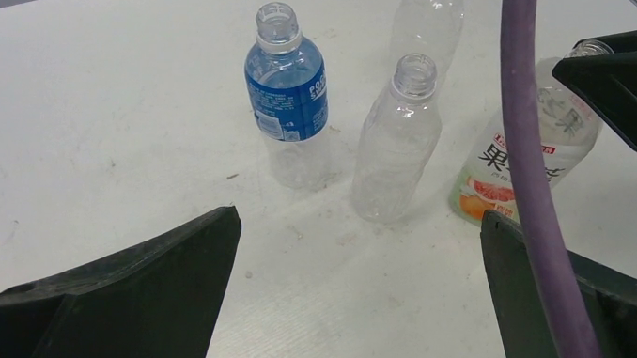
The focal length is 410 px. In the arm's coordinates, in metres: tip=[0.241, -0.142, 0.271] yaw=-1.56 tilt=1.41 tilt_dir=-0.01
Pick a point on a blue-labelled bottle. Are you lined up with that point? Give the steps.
Blue-labelled bottle: at (285, 65)
Spot straight below the gripper: (328, 327)
Gap right in the image ≈ -0.048 m
Gap up in the image ≈ 0.151 m
Image right, in the arm's axes = (cos(yaw), sin(yaw)) = (cos(-1.56), sin(-1.56)) = (0.011, -1.000)
Image up, in the arm's axes = (-sin(yaw), cos(yaw)) = (1.000, 0.011)
Move = gap right × image right + gap up × image up = -0.048 × (0.011, -1.000) + 0.151 × (1.000, 0.011) = (0.150, 0.050) m
New position = tip + move = (0.241, -0.142) + (0.150, 0.050) = (0.391, -0.092) m
Distance to move = √(0.150² + 0.050²) = 0.158 m
Lined up (within 0.02 m)? 0.158 ≥ 0.02, so no
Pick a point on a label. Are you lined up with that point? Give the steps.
Label: at (290, 108)
Spot straight below the gripper: (328, 327)
Gap right in the image ≈ -0.044 m
Gap up in the image ≈ 0.136 m
Image right, in the arm's axes = (cos(yaw), sin(yaw)) = (cos(-1.56), sin(-1.56)) = (0.011, -1.000)
Image up, in the arm's axes = (-sin(yaw), cos(yaw)) = (1.000, 0.011)
Move = gap right × image right + gap up × image up = -0.044 × (0.011, -1.000) + 0.136 × (1.000, 0.011) = (0.136, 0.045) m
New position = tip + move = (0.241, -0.142) + (0.136, 0.045) = (0.377, -0.097) m
Distance to move = √(0.136² + 0.045²) = 0.143 m
Lined up (within 0.02 m)? 0.143 ≥ 0.02, so no
